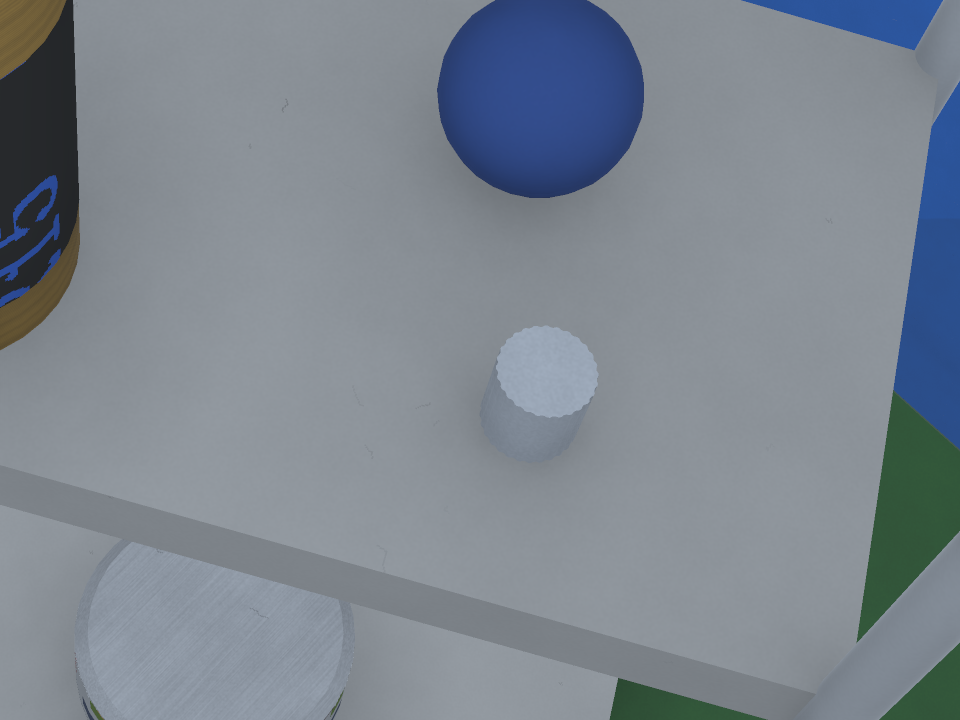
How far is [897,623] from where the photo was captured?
0.32 meters

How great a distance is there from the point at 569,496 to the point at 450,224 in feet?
0.20

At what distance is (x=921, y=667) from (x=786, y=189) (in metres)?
0.12

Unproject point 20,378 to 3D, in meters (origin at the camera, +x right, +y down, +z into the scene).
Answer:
(-0.083, 0.003, 0.363)

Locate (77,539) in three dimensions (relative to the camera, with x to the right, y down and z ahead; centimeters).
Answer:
(-13.1, 5.8, 65.3)

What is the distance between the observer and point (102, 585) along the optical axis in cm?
61.0

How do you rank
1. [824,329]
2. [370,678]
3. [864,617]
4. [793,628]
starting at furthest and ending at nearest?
[864,617]
[370,678]
[824,329]
[793,628]

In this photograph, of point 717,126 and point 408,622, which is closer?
point 717,126

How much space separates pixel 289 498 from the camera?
360 millimetres

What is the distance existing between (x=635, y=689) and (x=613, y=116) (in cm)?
34.4

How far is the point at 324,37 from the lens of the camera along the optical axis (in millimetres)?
410

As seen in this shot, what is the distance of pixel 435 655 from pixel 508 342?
31.0 centimetres

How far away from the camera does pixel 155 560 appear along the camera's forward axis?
617 millimetres

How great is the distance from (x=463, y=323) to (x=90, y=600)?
0.26m

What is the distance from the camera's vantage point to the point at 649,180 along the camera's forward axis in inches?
15.98

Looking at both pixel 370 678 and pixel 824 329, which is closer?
pixel 824 329

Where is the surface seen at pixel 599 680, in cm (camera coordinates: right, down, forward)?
(3.9, 10.5, 65.8)

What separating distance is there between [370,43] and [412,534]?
0.357ft

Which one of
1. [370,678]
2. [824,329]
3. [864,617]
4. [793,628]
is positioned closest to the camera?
[793,628]

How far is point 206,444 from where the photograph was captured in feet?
1.19

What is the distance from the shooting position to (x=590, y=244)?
39.6cm

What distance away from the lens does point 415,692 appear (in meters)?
0.65
